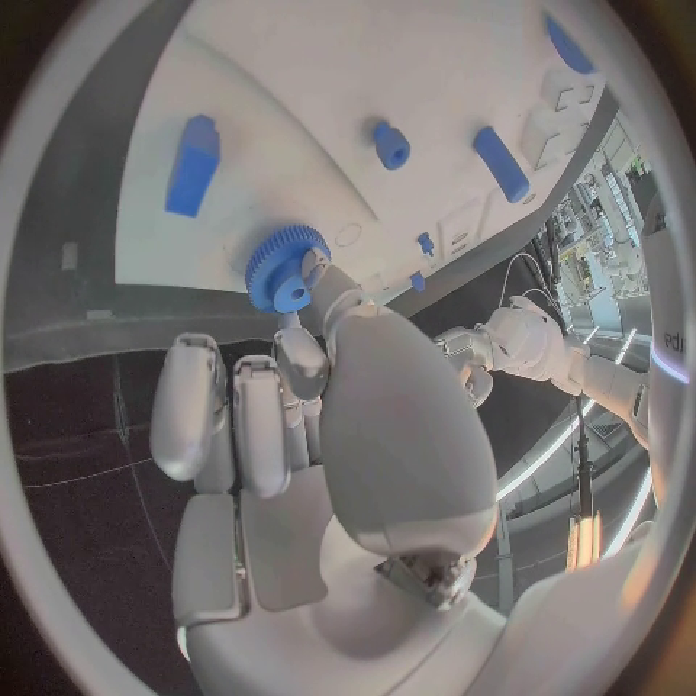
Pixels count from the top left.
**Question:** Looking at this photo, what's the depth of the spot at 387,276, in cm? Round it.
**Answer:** 26 centimetres

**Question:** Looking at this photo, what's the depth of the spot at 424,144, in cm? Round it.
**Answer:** 8 centimetres

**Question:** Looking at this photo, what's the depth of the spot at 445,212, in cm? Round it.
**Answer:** 16 centimetres

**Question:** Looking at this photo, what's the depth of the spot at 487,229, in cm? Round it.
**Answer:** 22 centimetres

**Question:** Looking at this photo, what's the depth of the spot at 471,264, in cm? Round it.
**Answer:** 39 centimetres

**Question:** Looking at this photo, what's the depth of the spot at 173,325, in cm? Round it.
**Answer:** 16 centimetres

